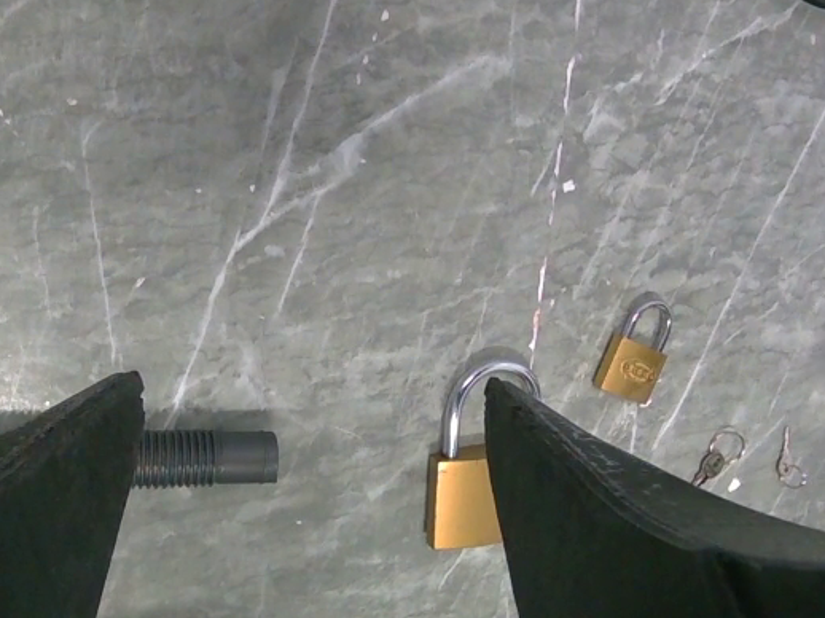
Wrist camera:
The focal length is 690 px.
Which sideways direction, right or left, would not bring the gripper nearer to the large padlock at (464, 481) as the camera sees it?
Left

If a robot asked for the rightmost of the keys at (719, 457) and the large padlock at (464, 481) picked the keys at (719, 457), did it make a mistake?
No

